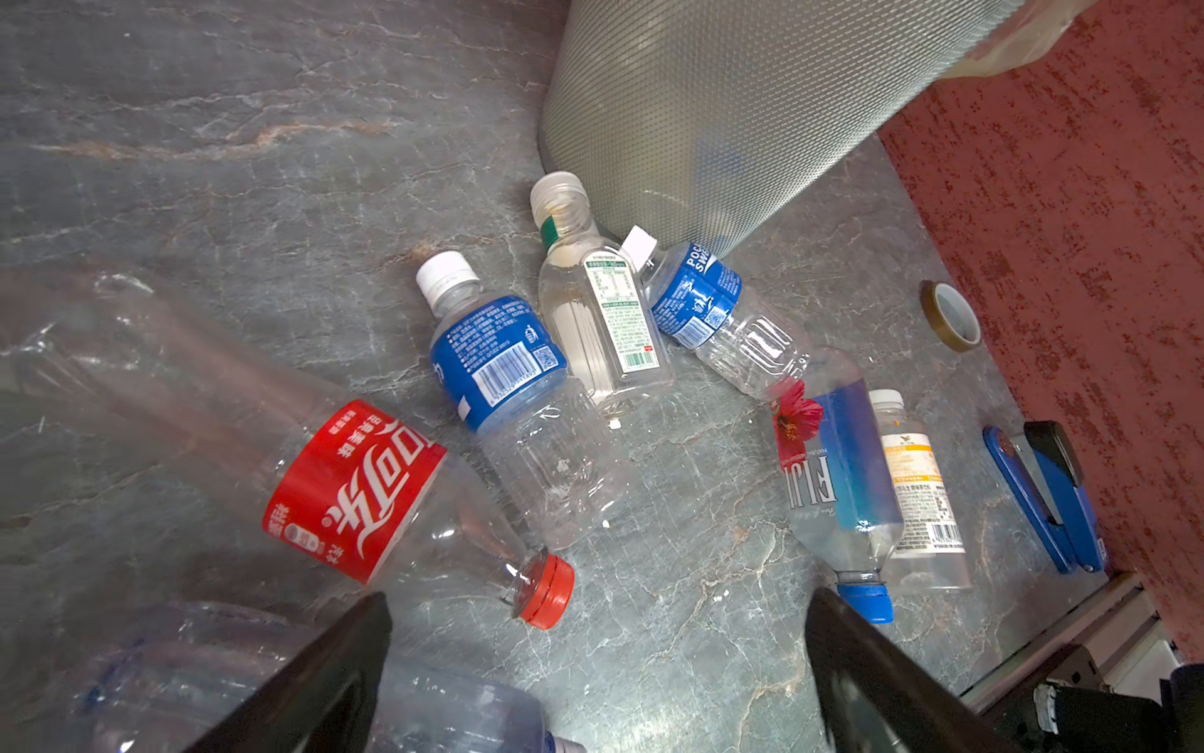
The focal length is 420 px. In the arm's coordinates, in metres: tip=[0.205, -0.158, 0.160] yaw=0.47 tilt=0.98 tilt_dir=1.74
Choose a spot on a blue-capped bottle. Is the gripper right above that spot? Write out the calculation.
Blue-capped bottle: at (839, 469)
Going straight down, the gripper lands at: (474, 606)
Error right in the picture ~ 0.229 m
Error up in the picture ~ 0.075 m
Picture right, in the arm's axes = (cos(yaw), sin(yaw)) = (cos(0.47), sin(0.47)) = (0.892, 0.453)
Picture up, in the arm's axes = (-sin(yaw), cos(yaw)) = (-0.453, 0.892)
Move = error right * picture right + error up * picture up = 0.229 * (0.892, 0.453) + 0.075 * (-0.453, 0.892) = (0.170, 0.171) m
Goal = tip + move = (0.205, -0.158) + (0.170, 0.171) = (0.375, 0.013) m
Length of the move = sqrt(0.170**2 + 0.171**2) = 0.241 m
Lined up (within 0.02 m)? 0.241 >= 0.02, so no
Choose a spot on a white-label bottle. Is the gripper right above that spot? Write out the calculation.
White-label bottle: at (602, 312)
Going straight down, the gripper lands at: (474, 606)
Error right in the picture ~ 0.047 m
Error up in the picture ~ 0.144 m
Picture right, in the arm's axes = (cos(yaw), sin(yaw)) = (cos(0.47), sin(0.47)) = (0.892, 0.453)
Picture up, in the arm's axes = (-sin(yaw), cos(yaw)) = (-0.453, 0.892)
Move = error right * picture right + error up * picture up = 0.047 * (0.892, 0.453) + 0.144 * (-0.453, 0.892) = (-0.023, 0.150) m
Goal = tip + move = (0.205, -0.158) + (-0.023, 0.150) = (0.182, -0.008) m
Length of the move = sqrt((-0.023)**2 + 0.150**2) = 0.152 m
Lined up (within 0.02 m)? 0.152 >= 0.02, so no
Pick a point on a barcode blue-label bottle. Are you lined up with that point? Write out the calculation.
Barcode blue-label bottle: at (500, 371)
Going straight down, the gripper lands at: (474, 606)
Error right in the picture ~ -0.009 m (measured parallel to the ground, though from here the point appears right of the landing spot)
Error up in the picture ~ 0.098 m
Picture right, in the arm's axes = (cos(yaw), sin(yaw)) = (cos(0.47), sin(0.47)) = (0.892, 0.453)
Picture up, in the arm's axes = (-sin(yaw), cos(yaw)) = (-0.453, 0.892)
Move = error right * picture right + error up * picture up = -0.009 * (0.892, 0.453) + 0.098 * (-0.453, 0.892) = (-0.052, 0.083) m
Goal = tip + move = (0.205, -0.158) + (-0.052, 0.083) = (0.153, -0.075) m
Length of the move = sqrt((-0.052)**2 + 0.083**2) = 0.098 m
Lined up (within 0.02 m)? 0.098 >= 0.02, so no
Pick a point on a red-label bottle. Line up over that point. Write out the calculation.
Red-label bottle: at (355, 489)
Going straight down, the gripper lands at: (474, 606)
Error right in the picture ~ -0.061 m
Error up in the picture ~ 0.040 m
Picture right, in the arm's axes = (cos(yaw), sin(yaw)) = (cos(0.47), sin(0.47)) = (0.892, 0.453)
Picture up, in the arm's axes = (-sin(yaw), cos(yaw)) = (-0.453, 0.892)
Move = error right * picture right + error up * picture up = -0.061 * (0.892, 0.453) + 0.040 * (-0.453, 0.892) = (-0.073, 0.008) m
Goal = tip + move = (0.205, -0.158) + (-0.073, 0.008) = (0.132, -0.150) m
Length of the move = sqrt((-0.073)**2 + 0.008**2) = 0.073 m
Lined up already (within 0.02 m)? 0.073 >= 0.02, so no
